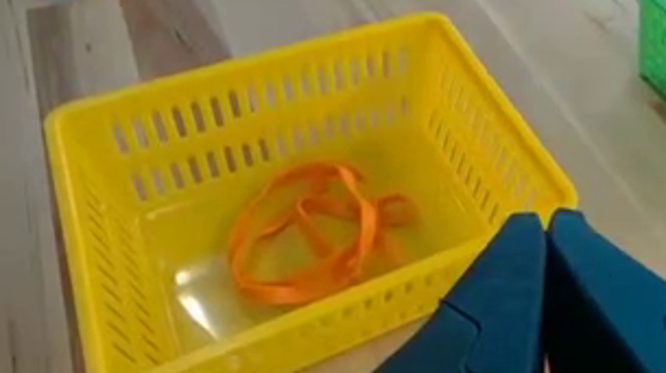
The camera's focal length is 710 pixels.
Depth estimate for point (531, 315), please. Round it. 7 centimeters
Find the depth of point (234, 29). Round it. 38 centimeters
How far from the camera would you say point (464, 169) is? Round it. 29 centimeters
